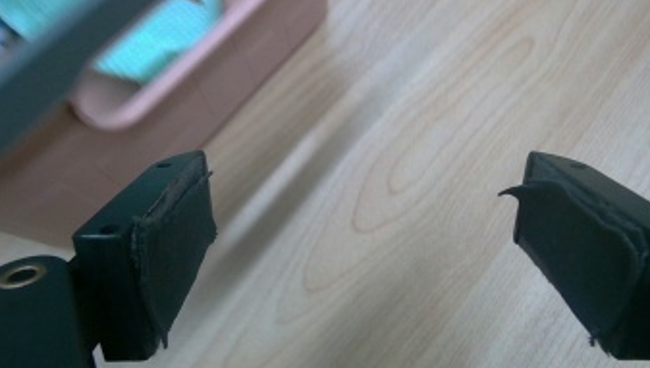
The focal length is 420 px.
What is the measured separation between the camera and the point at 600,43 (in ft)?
0.638

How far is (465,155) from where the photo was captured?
0.579 feet

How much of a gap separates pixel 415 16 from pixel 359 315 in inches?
5.74

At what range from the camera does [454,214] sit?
0.547 feet

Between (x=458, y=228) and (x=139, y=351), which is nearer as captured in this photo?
(x=139, y=351)

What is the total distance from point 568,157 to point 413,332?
99 millimetres

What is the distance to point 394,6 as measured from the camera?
0.689 ft

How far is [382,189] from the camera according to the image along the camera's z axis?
173 millimetres

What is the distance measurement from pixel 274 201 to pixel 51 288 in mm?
111

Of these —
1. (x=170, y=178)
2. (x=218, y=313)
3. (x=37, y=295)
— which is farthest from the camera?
(x=218, y=313)

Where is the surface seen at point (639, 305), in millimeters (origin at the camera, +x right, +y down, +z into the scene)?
(51, 20, 67)

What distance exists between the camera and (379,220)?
168mm

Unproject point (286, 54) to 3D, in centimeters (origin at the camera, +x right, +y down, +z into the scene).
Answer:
(-1.8, -6.1, 19.7)

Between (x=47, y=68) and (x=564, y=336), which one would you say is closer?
(x=47, y=68)

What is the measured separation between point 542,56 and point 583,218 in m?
0.144

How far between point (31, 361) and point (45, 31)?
7.5 centimetres

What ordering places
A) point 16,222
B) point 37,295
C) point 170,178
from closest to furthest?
point 37,295 → point 170,178 → point 16,222

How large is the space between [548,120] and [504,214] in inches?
1.99

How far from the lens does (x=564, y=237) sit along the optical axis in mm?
84

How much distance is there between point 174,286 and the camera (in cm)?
8.1

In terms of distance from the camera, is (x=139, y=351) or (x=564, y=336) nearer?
(x=139, y=351)

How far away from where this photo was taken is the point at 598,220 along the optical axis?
0.073 m

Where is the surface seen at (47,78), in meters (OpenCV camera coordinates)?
(-0.064, -0.025, 0.098)
